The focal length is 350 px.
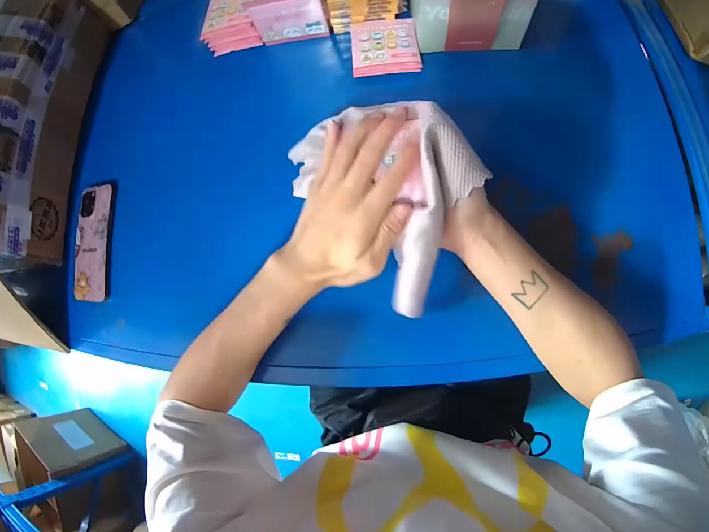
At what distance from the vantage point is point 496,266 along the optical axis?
0.901 feet

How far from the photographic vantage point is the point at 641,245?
11.59 inches

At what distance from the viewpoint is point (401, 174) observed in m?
0.281

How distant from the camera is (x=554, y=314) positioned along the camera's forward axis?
0.842 ft

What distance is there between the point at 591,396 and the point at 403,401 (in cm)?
31.6

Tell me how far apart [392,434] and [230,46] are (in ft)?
1.834

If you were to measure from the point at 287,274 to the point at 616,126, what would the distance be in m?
0.410

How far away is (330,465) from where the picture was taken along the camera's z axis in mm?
374

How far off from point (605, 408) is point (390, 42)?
0.444 metres

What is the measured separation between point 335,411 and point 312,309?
281mm

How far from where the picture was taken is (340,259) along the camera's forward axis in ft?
0.937

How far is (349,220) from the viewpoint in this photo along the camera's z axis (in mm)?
282

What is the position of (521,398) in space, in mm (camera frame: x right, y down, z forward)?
(292, 246, 542)

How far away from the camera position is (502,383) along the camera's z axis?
1.731ft

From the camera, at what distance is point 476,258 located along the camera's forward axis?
11.21 inches

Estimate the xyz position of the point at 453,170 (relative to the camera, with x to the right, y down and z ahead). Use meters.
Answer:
(0.077, -0.074, 0.255)

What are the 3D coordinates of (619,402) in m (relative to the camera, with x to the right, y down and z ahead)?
(0.222, 0.126, 0.218)
